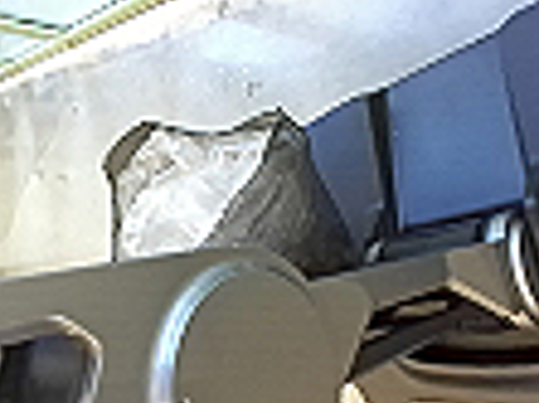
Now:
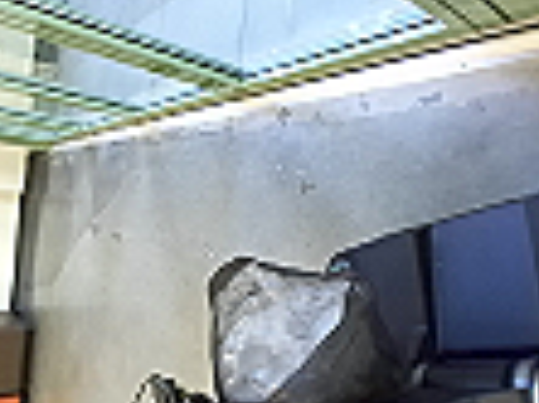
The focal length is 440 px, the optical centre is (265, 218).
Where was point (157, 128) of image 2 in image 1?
[91, 49]
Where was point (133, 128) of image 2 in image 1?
[66, 54]
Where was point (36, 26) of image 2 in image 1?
out of view
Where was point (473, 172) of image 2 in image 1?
[435, 35]
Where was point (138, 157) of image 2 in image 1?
[75, 86]
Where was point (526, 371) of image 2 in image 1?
[502, 224]
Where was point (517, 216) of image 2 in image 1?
[486, 52]
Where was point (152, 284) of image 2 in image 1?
[104, 222]
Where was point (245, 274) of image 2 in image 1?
[150, 144]
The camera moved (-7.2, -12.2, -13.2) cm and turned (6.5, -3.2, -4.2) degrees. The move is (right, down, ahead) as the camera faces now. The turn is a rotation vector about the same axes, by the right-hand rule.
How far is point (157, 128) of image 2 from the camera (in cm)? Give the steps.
Match in image 1: (91, 49)
Lens distortion: small
Without the rotation = (91, 49) rotated by (-6.5, 3.2, 4.2) degrees = (135, 96)
Disparity in y = 96 - 128 = -32 px
Pixels from centre = 96 - 218 = -122 px
Depth = (focal length · move down - pixels from centre · move ahead) / disparity = (440 · (-12.2) - (-122) · (-13.2)) / (-32) = (-5368 - 1610.4) / (-32) = -6978.4 / (-32) = 218.1 cm
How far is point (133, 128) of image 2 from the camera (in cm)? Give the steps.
Match in image 1: (66, 54)
Lens distortion: small
Without the rotation = (66, 54) rotated by (-6.5, 3.2, 4.2) degrees = (111, 99)
Disparity in y = 99 - 128 = -29 px
Pixels from centre = 99 - 218 = -119 px
Depth = (focal length · move down - pixels from centre · move ahead) / disparity = (440 · (-12.2) - (-119) · (-13.2)) / (-29) = (-5368 - 1570.8) / (-29) = -6938.8 / (-29) = 239.3 cm
